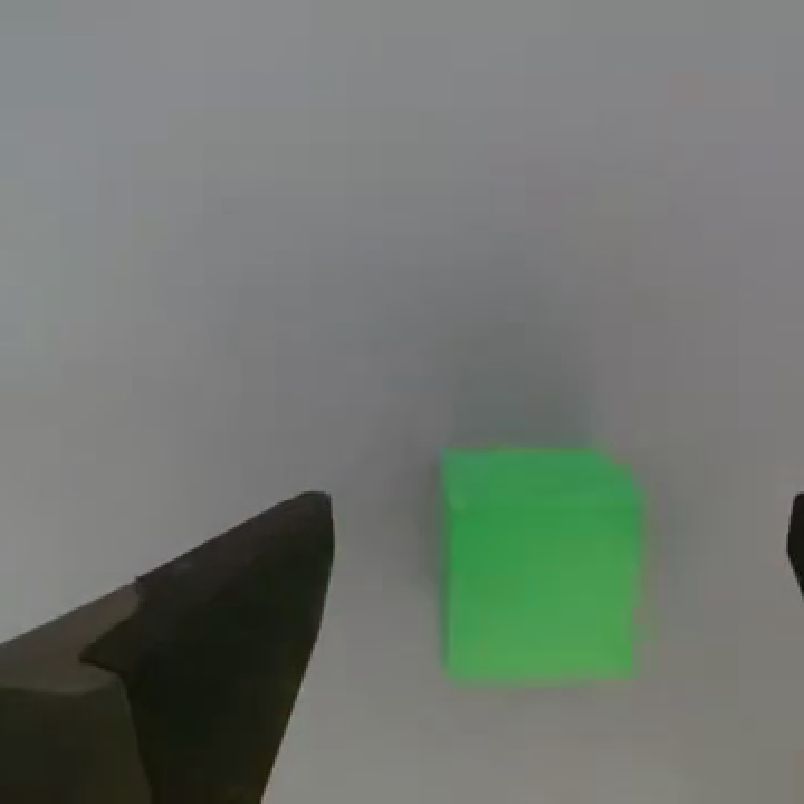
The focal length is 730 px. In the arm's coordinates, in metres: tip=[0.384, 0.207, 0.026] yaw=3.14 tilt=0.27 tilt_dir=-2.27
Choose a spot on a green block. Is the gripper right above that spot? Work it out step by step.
Green block: at (541, 503)
Going straight down, the gripper lands at: (562, 534)
Gap right in the picture: about -0.003 m
Gap up in the picture: about 0.005 m
Picture right, in the arm's axes = (cos(yaw), sin(yaw)) = (cos(3.14), sin(3.14)) = (-1.000, 0.002)
Picture up, in the arm's axes = (-sin(yaw), cos(yaw)) = (-0.002, -1.000)
Move = gap right * picture right + gap up * picture up = -0.003 * (-1.000, 0.002) + 0.005 * (-0.002, -1.000) = (0.003, -0.005) m
Target = tip + move = (0.384, 0.207) + (0.003, -0.005) = (0.387, 0.202) m
Length of the move = sqrt(0.003^2 + (-0.005)^2) = 0.006 m
Lined up (within 0.02 m)? 0.006 < 0.02, so yes
